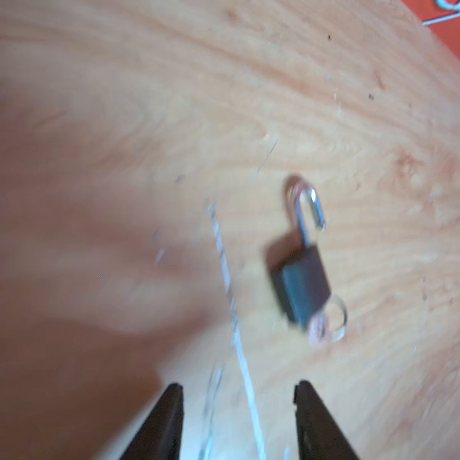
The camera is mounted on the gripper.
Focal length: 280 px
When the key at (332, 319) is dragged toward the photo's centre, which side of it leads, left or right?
Left.
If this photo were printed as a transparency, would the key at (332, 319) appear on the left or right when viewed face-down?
Left.
